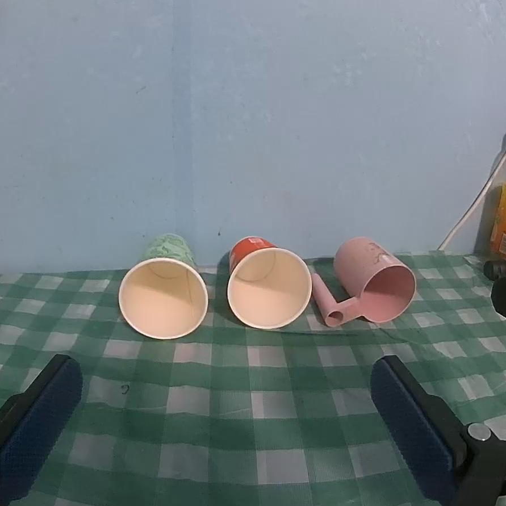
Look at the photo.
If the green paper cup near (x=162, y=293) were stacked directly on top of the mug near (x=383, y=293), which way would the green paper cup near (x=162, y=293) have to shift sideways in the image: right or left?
right

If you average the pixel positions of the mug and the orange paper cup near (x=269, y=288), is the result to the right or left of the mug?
left

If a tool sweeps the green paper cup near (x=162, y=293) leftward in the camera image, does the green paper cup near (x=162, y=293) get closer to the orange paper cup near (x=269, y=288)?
no

